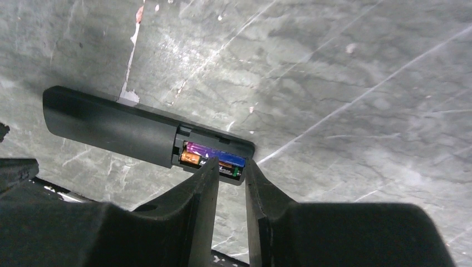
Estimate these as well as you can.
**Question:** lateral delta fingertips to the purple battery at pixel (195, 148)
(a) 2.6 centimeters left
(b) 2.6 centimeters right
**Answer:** (a)

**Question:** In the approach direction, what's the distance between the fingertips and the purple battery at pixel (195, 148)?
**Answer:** 1.9 centimeters

